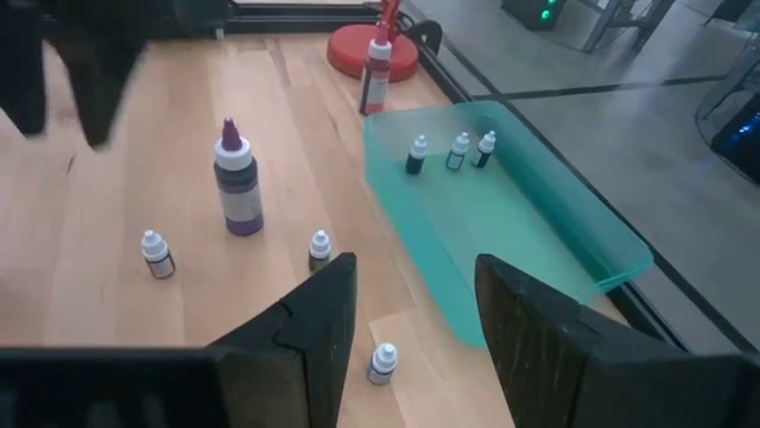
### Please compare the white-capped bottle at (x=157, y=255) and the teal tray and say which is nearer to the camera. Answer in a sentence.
For the white-capped bottle at (x=157, y=255) versus the teal tray, closer to the camera is the white-capped bottle.

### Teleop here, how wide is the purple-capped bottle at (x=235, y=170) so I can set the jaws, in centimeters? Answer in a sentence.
The estimated width of the purple-capped bottle at (x=235, y=170) is 3.2 cm.

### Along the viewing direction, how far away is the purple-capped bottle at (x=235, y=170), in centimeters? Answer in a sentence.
From where the picture was taken, the purple-capped bottle at (x=235, y=170) is about 31.1 cm away.

